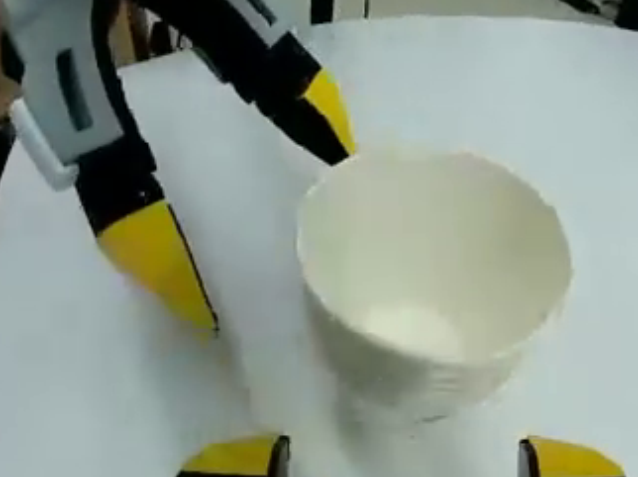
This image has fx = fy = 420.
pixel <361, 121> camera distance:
341 millimeters
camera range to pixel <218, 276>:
243 millimeters
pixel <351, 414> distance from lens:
188 millimeters
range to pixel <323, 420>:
187 millimeters
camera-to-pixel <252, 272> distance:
245 millimeters
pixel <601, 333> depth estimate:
205 millimeters
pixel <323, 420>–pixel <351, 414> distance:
14 millimeters
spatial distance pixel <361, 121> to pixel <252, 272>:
169 millimeters
